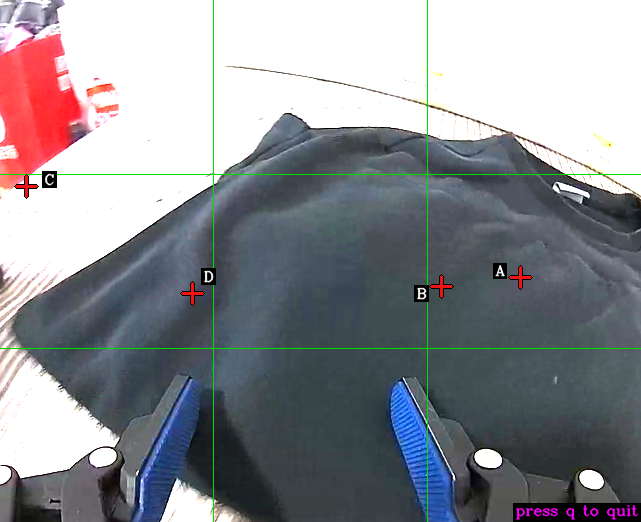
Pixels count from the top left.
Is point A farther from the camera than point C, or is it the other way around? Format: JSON {"answer": "point C"}
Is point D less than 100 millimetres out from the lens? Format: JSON {"answer": false}
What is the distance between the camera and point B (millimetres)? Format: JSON {"answer_mm": 173}
